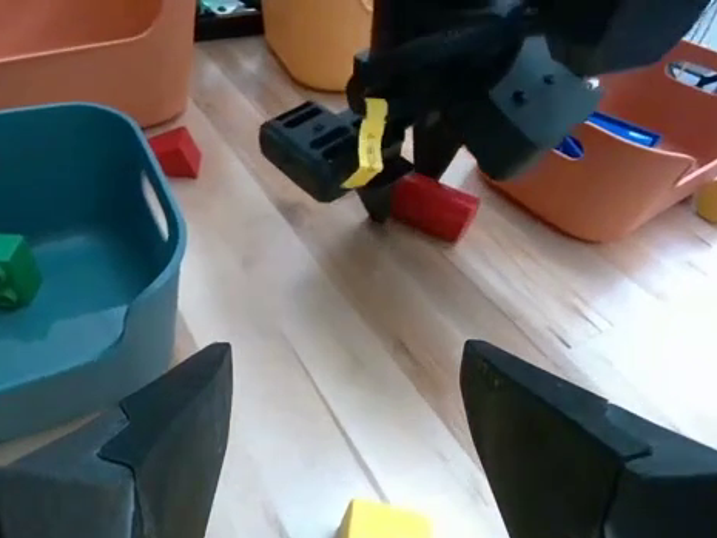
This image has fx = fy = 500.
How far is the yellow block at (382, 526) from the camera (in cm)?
16.8
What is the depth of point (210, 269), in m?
0.297
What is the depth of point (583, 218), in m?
0.325
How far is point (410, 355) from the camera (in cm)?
26.3
